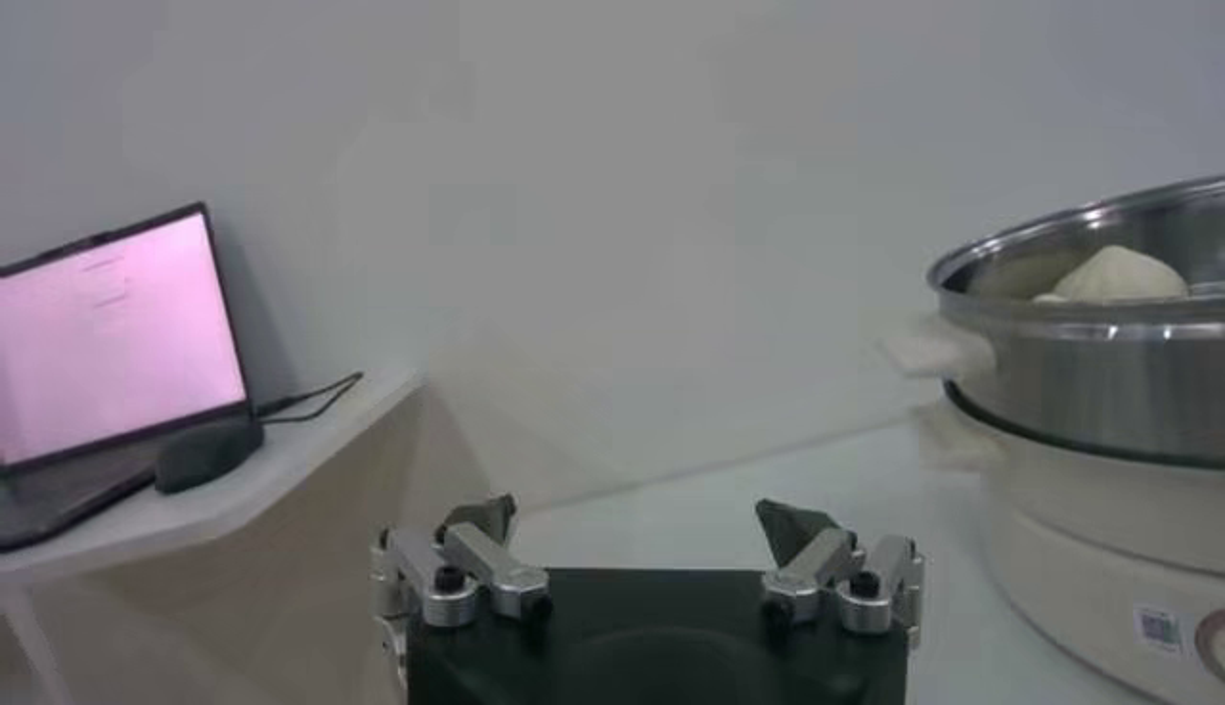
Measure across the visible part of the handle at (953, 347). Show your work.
Actual size ≈ 6.4 cm
Endpoints: (881, 342), (993, 351)
Apparent size = √((993 − 881)² + (351 − 342)²) = 112 px
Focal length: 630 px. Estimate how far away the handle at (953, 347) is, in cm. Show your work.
Depth = focal length × actual size ÷ apparent size = 630 × 6.4 ÷ 112 = 36.0 cm
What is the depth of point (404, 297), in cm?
71.3
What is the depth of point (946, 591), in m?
0.444
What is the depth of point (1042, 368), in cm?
30.3
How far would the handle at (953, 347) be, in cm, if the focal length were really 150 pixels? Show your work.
Depth = focal length × actual size ÷ apparent size = 150 × 6.4 ÷ 112 = 8.6 cm
